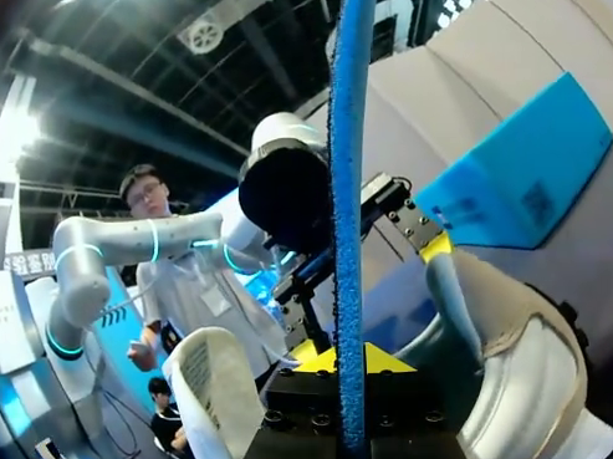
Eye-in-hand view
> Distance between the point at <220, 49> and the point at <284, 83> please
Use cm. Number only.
190
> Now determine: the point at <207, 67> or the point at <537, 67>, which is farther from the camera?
point at <207, 67>
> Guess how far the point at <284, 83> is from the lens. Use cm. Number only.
537
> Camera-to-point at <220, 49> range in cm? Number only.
382
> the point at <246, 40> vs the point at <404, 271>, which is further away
point at <246, 40>
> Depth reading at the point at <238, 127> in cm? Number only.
579
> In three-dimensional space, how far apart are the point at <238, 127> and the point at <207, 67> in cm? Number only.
190
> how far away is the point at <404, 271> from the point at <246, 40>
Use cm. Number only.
512
